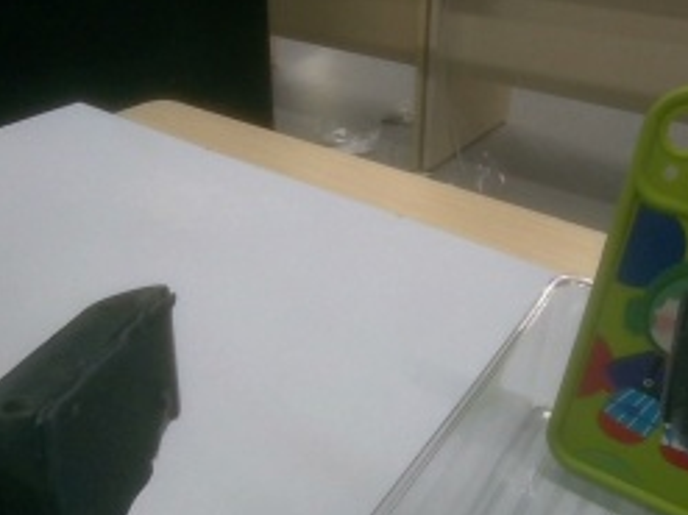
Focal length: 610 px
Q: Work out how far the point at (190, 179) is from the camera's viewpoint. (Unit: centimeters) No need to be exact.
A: 49 centimeters
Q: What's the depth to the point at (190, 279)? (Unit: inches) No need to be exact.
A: 15 inches
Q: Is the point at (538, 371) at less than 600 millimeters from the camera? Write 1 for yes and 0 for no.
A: 1
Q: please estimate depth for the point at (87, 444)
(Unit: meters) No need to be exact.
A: 0.07 meters
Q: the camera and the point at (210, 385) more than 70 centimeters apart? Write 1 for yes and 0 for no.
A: 0
